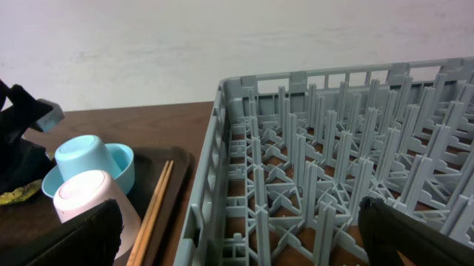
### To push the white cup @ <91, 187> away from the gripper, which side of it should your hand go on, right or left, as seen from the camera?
Right.

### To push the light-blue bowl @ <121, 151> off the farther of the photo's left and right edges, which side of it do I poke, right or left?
Left.

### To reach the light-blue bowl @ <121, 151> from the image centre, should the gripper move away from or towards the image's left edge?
Towards.

